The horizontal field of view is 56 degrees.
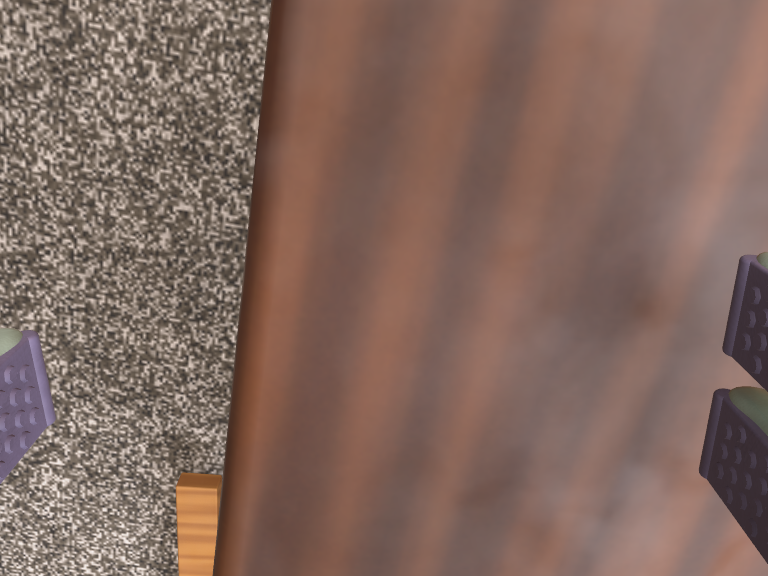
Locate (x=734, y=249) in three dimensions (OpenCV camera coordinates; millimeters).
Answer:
(73, -8, 150)

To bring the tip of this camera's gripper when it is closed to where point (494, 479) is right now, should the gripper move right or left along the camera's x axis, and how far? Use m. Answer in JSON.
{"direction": "right", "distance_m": 0.027}

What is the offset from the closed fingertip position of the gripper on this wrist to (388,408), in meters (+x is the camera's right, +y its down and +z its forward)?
(0.001, 0.013, 0.035)

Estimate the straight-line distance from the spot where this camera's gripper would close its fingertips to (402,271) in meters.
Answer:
0.029

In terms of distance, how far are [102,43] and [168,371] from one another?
17.92 inches

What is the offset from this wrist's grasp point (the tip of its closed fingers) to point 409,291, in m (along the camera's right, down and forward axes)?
(0.006, -0.014, 0.024)

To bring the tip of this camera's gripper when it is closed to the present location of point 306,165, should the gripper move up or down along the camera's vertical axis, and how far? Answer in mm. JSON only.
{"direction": "up", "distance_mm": 40}

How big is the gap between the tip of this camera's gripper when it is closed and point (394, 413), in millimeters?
38

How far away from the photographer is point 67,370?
1.045 metres

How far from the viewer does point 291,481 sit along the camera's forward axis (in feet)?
0.565

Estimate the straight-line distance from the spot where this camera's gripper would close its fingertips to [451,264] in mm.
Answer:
33

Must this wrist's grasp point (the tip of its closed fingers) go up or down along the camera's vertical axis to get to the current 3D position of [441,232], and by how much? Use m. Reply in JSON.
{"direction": "up", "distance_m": 0.027}

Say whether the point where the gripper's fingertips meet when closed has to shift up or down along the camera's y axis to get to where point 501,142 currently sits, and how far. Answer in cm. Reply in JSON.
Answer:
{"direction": "up", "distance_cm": 4.4}

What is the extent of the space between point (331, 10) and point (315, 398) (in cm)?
8.3

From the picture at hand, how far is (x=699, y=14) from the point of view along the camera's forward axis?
0.132m

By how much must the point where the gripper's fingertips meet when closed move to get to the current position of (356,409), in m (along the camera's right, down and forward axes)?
(-0.006, 0.013, 0.035)

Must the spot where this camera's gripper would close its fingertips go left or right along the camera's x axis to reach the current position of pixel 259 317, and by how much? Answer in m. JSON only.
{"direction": "left", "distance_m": 0.027}

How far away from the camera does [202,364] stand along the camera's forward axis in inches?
40.98

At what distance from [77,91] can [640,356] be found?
89.7cm

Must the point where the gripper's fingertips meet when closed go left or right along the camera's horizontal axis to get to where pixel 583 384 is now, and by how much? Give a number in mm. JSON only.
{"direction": "right", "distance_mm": 45}
